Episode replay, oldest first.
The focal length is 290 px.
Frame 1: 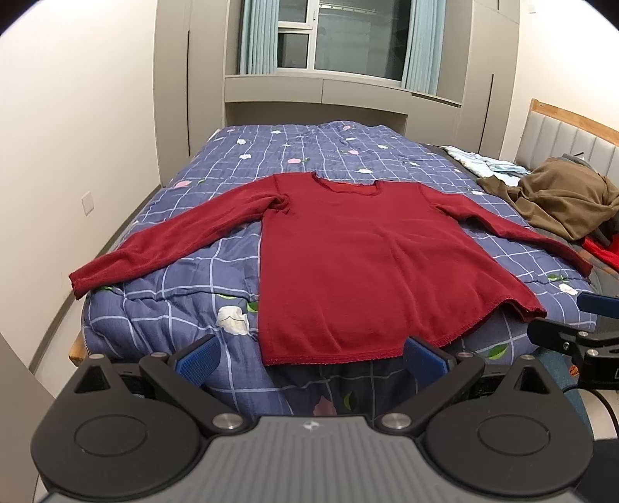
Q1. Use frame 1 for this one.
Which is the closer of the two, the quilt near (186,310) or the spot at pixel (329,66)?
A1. quilt near (186,310)

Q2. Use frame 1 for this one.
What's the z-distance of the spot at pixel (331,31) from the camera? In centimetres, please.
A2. 201.0

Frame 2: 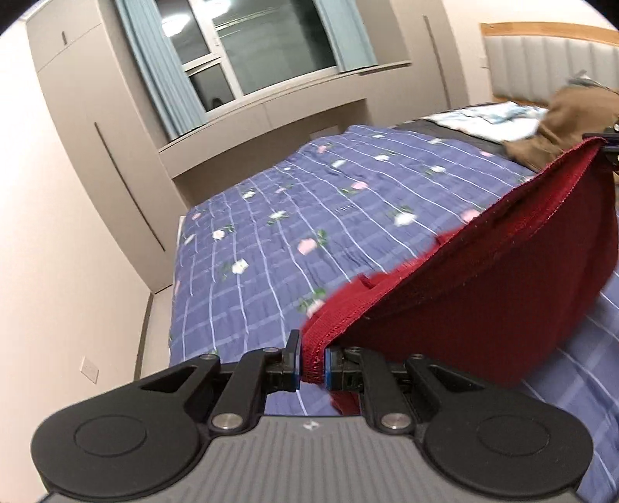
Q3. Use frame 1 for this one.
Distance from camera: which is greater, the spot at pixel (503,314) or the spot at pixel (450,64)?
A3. spot at pixel (450,64)

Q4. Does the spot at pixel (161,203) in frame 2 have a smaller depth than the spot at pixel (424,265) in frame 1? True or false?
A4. False.

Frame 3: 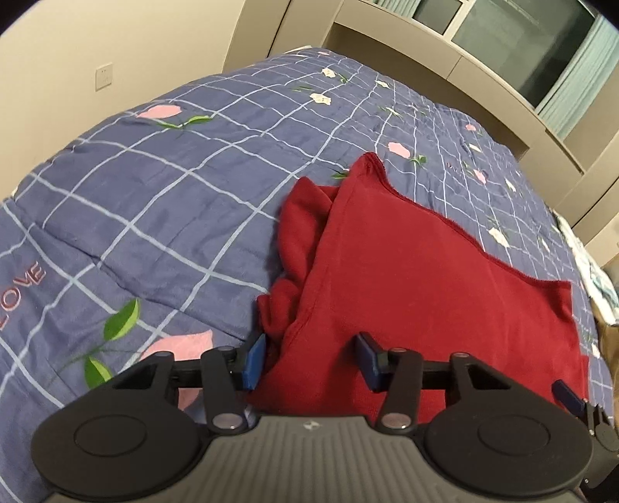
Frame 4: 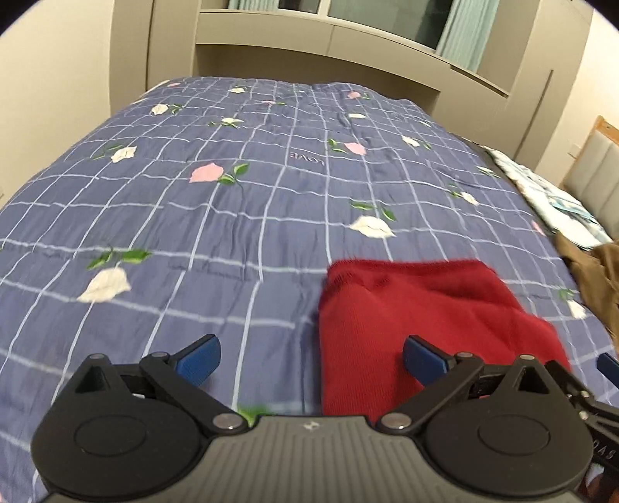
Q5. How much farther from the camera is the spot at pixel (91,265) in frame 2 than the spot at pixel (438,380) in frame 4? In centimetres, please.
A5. 115.0

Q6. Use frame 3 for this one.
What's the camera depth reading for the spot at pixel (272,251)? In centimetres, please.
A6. 20.6

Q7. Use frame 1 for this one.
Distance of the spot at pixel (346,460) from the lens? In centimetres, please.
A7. 4.8

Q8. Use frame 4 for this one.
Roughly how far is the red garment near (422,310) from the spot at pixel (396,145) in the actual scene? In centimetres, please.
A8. 48.9

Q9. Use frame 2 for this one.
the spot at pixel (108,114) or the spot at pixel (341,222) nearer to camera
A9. spot at pixel (341,222)

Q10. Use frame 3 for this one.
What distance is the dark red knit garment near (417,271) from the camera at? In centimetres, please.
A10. 21.5

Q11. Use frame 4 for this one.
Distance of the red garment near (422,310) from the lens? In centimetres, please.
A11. 20.8

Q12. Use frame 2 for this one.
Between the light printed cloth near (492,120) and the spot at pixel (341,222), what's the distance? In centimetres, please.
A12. 99.7

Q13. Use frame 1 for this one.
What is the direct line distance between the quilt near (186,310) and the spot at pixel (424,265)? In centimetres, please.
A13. 32.7

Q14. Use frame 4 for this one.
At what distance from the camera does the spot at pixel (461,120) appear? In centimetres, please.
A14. 140.2

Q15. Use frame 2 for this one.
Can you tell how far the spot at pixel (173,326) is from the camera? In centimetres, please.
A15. 58.3

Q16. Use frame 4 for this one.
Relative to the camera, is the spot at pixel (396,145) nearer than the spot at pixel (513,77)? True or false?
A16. True.

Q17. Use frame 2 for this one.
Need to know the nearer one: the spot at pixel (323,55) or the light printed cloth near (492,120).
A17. light printed cloth near (492,120)

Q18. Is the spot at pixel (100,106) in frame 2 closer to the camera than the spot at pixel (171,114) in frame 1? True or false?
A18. True.

